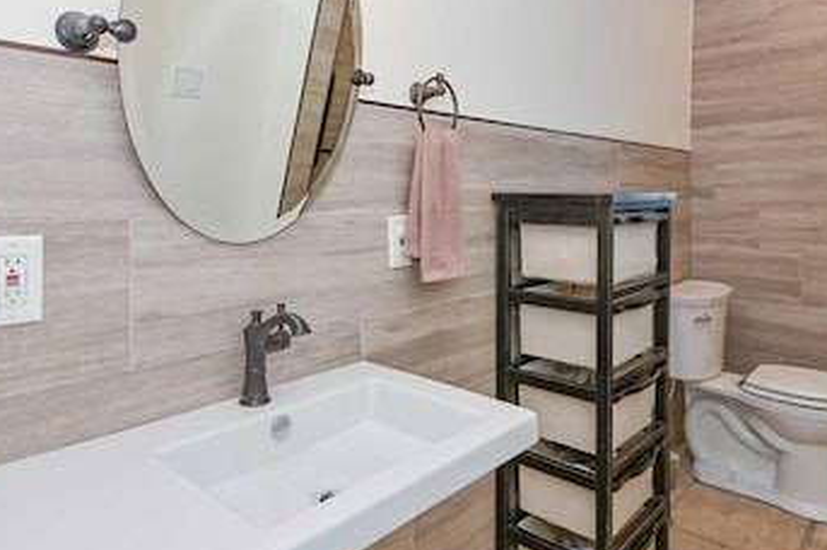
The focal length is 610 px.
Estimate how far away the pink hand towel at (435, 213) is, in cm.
141.6
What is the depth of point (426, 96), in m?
1.48
